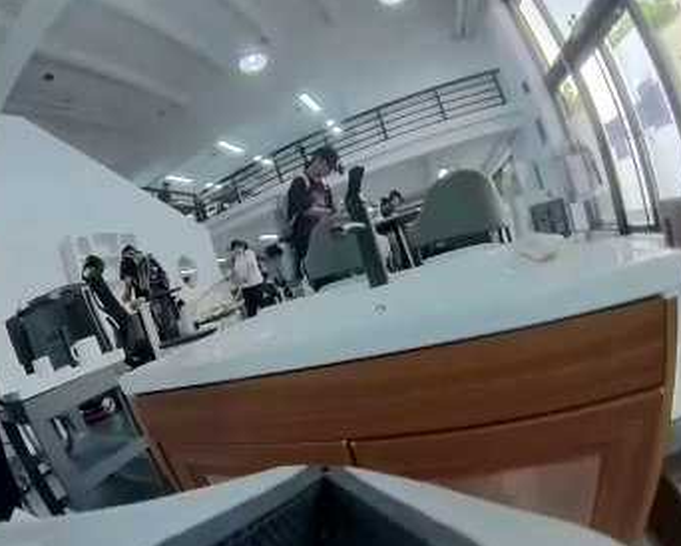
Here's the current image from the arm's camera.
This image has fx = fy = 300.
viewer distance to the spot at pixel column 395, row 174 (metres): 6.1
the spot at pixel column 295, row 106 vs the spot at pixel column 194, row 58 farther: spot at pixel column 295, row 106
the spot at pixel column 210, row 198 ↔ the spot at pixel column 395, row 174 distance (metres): 4.0
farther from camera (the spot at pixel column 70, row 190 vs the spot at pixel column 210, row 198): spot at pixel column 210, row 198
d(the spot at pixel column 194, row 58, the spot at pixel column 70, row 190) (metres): 3.0
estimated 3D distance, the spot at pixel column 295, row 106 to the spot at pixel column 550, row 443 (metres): 6.7
